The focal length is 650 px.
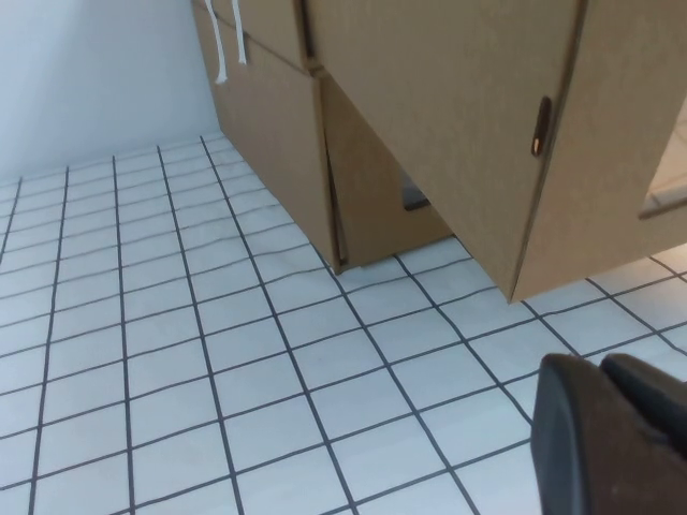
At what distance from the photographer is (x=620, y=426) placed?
8.8 centimetres

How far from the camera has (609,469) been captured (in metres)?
0.077

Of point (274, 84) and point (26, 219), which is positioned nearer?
point (274, 84)

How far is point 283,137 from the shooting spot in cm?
47.7

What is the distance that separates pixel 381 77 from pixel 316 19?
0.265 ft

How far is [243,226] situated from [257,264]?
2.52 inches

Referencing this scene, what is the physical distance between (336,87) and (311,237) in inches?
5.38

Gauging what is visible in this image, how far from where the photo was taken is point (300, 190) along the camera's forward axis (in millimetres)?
478

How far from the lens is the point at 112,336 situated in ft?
1.412

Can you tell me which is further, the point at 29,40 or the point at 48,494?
the point at 29,40

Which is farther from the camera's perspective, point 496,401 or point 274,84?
point 274,84

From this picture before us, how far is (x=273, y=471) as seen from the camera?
319mm

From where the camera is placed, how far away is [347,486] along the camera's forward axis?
0.306 meters

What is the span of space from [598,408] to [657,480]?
18mm

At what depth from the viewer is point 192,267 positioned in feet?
1.617

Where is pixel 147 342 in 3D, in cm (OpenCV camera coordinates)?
(-12.2, 5.0, 42.0)

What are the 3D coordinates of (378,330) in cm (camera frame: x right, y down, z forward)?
(2.6, 4.0, 40.2)

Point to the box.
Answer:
(451,128)
